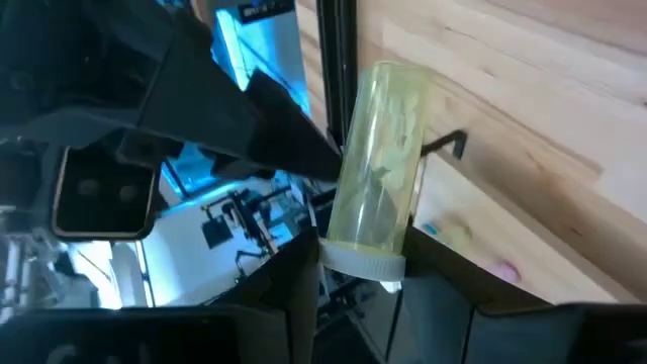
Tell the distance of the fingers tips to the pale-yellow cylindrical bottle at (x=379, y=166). roughly 3 cm
